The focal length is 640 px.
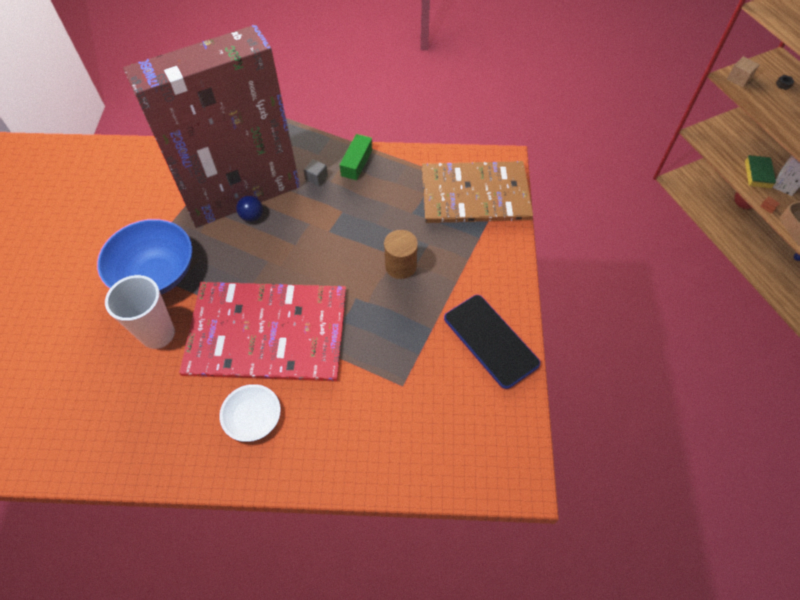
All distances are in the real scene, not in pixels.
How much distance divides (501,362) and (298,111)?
1831 millimetres

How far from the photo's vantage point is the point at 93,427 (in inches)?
34.80

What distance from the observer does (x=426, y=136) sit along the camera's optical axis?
2.397 metres

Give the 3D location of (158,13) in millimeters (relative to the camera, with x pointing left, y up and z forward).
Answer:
(1054, 1251, 2789)

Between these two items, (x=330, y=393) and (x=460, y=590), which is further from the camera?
(x=460, y=590)

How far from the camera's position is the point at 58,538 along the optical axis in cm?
165.8

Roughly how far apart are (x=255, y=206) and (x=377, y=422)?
41.0 cm

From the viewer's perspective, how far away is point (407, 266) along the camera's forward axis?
0.980 m

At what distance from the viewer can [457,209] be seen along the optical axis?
1.064 meters

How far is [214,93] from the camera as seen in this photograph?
2.875 feet

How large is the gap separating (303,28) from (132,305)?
215.5cm

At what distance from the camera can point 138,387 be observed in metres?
0.914

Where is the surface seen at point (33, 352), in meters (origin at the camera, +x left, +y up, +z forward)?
(0.542, -0.078, 0.944)

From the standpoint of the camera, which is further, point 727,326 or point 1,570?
point 727,326

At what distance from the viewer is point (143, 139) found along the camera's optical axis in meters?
1.168

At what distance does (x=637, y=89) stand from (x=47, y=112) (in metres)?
2.152

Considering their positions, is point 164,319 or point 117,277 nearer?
point 164,319
